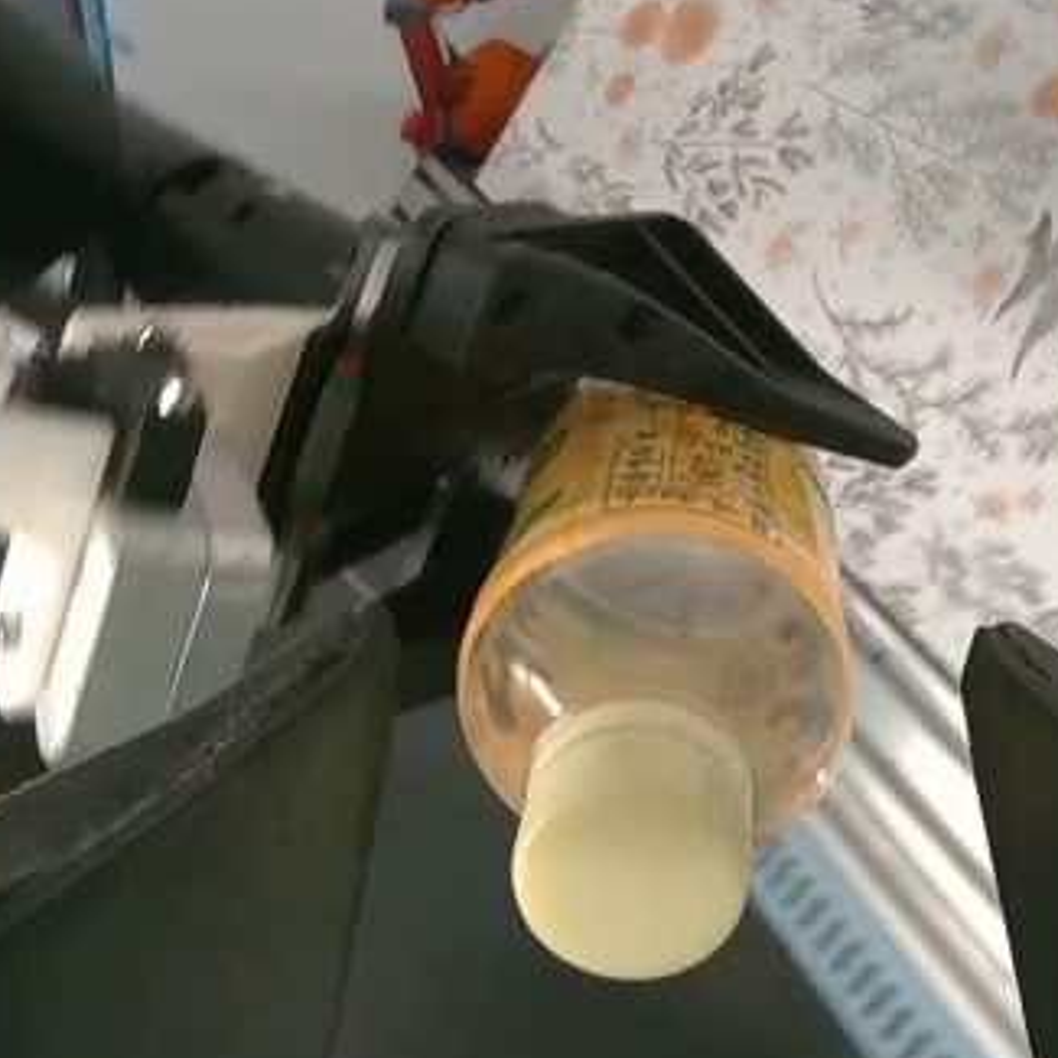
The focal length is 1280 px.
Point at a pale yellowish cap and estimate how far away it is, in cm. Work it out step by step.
Position in the image: (620, 844)
Opposite edges: (633, 704), (633, 981)
Apparent span = 981 - 704 = 277 px
True span ≈ 3.4 cm
Depth = focal length · true span / apparent span = 1280 · 3.4 / 277 = 15.7 cm
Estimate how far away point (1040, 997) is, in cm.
11.6
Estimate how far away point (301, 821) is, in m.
0.11
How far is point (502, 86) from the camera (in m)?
0.84
